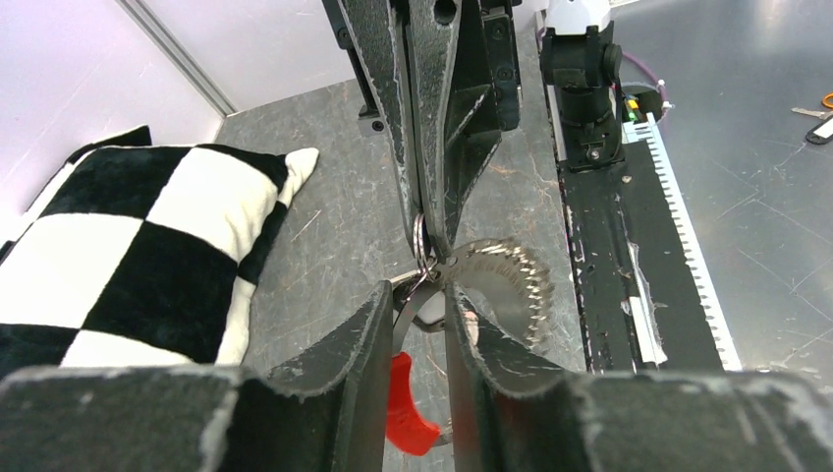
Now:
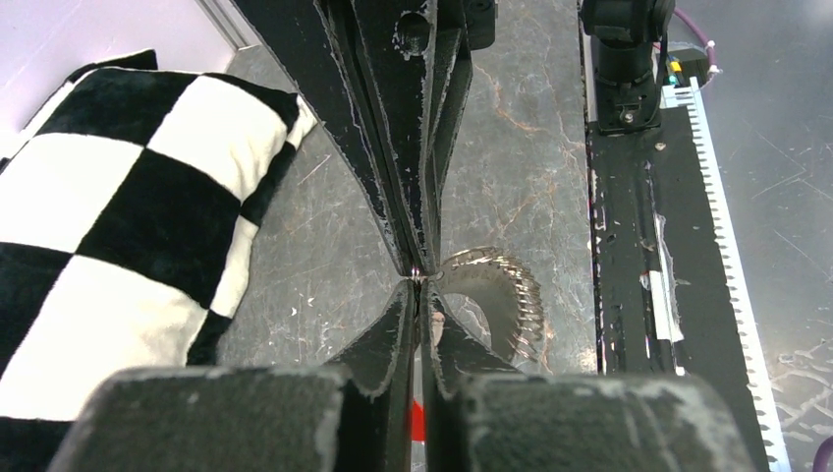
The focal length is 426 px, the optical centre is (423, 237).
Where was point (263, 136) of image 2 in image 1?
[255, 198]
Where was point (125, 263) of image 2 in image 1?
[130, 333]
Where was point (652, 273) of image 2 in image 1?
[632, 299]
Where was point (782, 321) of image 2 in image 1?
[755, 334]
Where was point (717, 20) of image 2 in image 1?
[664, 60]
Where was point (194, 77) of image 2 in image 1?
[188, 149]
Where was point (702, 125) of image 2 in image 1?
[662, 156]
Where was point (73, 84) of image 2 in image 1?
[73, 165]
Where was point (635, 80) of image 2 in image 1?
[597, 119]
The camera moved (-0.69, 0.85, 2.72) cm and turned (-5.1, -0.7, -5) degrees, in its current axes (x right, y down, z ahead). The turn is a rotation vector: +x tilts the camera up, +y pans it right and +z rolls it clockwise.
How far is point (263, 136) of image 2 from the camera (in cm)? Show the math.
Same point in image 1: (255, 198)
Lens distortion: small
Without the rotation = (255, 198) rotated by (5.1, 0.7, 5) degrees = (264, 145)
Shift in y = 145 - 136 = 9 px, too small to triangulate
Depth by eye: about 60.9 cm
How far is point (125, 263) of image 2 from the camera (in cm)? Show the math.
Same point in image 1: (130, 333)
Lens distortion: small
Without the rotation = (130, 333) rotated by (5.1, 0.7, 5) degrees = (136, 268)
Shift in x = 136 - 125 = 11 px
Pixels from centre = 136 - 423 = -287 px
Depth = (focal length * move right - pixels from centre * move ahead) / shift = (426 * (-0.69) - (-287) * 2.72) / 11 = (-293.94 - (-780.64)) / 11 = 486.7 / 11 = 44.2 cm
